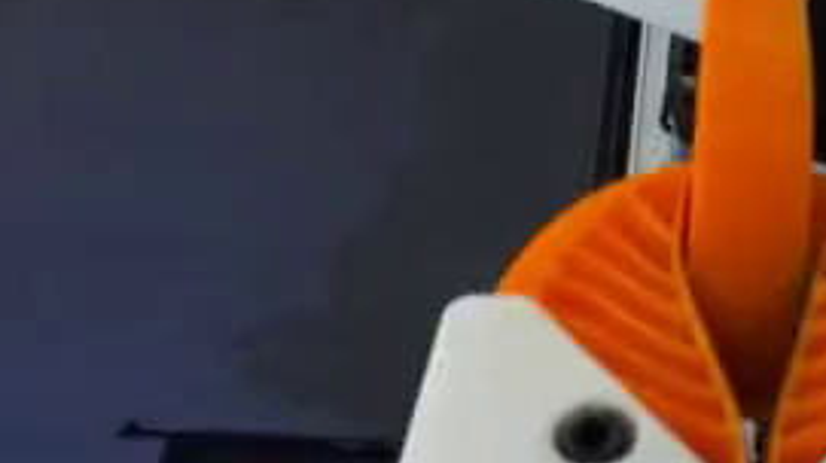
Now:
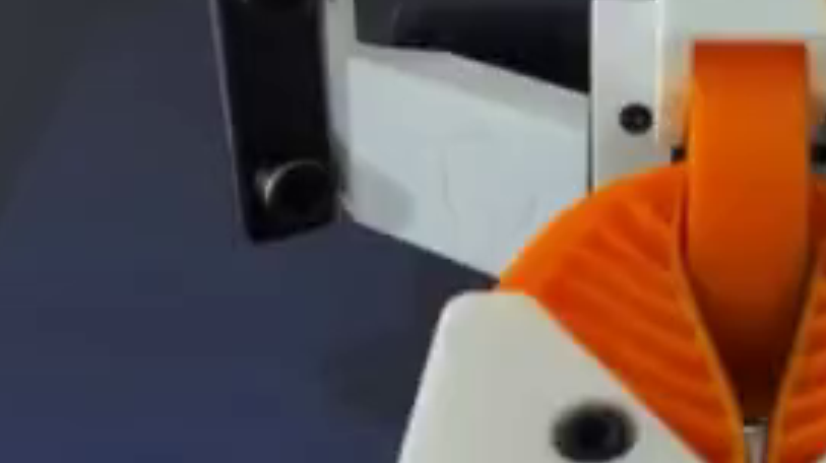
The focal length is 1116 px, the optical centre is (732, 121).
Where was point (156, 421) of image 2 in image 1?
[84, 343]
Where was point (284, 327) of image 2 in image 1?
[224, 258]
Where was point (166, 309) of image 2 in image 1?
[101, 231]
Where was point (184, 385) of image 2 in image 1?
[116, 308]
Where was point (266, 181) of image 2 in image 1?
out of view
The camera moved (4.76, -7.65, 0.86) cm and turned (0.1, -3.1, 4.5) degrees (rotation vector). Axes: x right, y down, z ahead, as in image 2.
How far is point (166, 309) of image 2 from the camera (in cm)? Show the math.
Match in image 1: (101, 231)
Lens distortion: small
Corrected for the turn = (101, 231) rotated by (-0.1, 3.1, -4.5) degrees = (188, 275)
Disparity in y = 275 − 309 = -34 px
Pixels from centre = 275 − 121 = 154 px
Depth = (focal length × move down − pixels from centre × move ahead) ÷ disparity = (1116 × (-7.65) − 154 × 0.86) ÷ (-34) = (-8537.4 − 132.44) ÷ (-34) = -8669.84 ÷ (-34) = 255.0 cm
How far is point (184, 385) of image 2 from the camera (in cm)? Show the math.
Match in image 1: (116, 308)
Lens distortion: small
Corrected for the turn = (116, 308) rotated by (-0.1, 3.1, -4.5) degrees = (208, 349)
Disparity in y = 349 − 385 = -36 px
Pixels from centre = 349 − 121 = 228 px
Depth = (focal length × move down − pixels from centre × move ahead) ÷ disparity = (1116 × (-7.65) − 228 × 0.86) ÷ (-36) = (-8537.4 − 196.08) ÷ (-36) = -8733.48 ÷ (-36) = 242.6 cm
